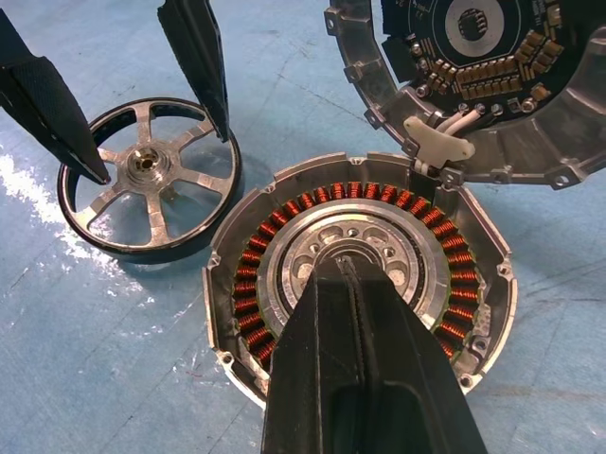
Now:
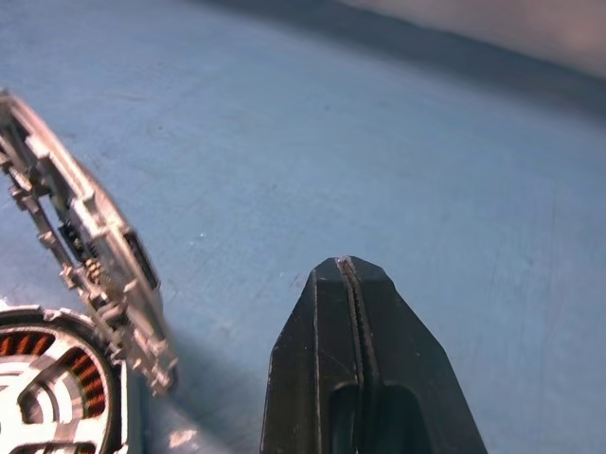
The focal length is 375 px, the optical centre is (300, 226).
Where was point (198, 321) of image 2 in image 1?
hidden
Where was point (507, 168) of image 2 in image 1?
out of view
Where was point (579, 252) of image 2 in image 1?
out of view
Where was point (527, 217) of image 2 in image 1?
out of view
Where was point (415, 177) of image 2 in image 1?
out of view
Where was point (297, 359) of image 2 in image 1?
on the gripper
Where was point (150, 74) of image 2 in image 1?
out of view
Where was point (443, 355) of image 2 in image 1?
on the gripper
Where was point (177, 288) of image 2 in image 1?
hidden
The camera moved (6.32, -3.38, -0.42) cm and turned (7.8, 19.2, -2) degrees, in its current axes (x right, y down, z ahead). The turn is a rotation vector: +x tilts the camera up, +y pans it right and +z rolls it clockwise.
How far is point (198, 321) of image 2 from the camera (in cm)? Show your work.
In image 1: hidden, so can't triangulate
Depth by eye ≈ 18.3 cm
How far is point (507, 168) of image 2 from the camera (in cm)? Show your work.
In image 1: out of view, so can't triangulate
Depth by eye ≈ 29.3 cm
